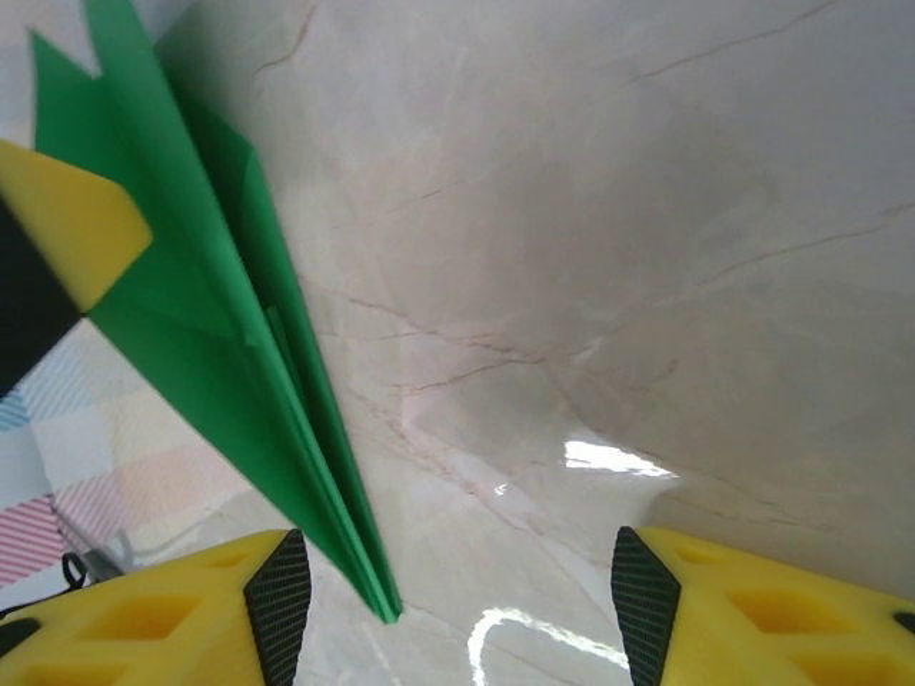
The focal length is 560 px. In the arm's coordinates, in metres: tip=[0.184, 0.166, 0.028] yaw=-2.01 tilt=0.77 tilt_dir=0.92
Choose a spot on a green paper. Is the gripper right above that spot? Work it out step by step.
Green paper: pixel (205, 313)
Spot straight below the gripper: (539, 500)
Gap right in the image ~ -0.110 m
Gap up in the image ~ 0.021 m
Image right, in the arm's axes = (cos(yaw), sin(yaw)) = (cos(-2.01), sin(-2.01)) = (-0.425, -0.905)
Image up, in the arm's axes = (-sin(yaw), cos(yaw)) = (0.905, -0.425)
Move = gap right * image right + gap up * image up = -0.110 * (-0.425, -0.905) + 0.021 * (0.905, -0.425) = (0.066, 0.091) m
Goal = tip + move = (0.184, 0.166) + (0.066, 0.091) = (0.250, 0.257) m
Length of the move = sqrt(0.066**2 + 0.091**2) = 0.112 m
Lined up (within 0.02 m)? 0.112 >= 0.02, so no
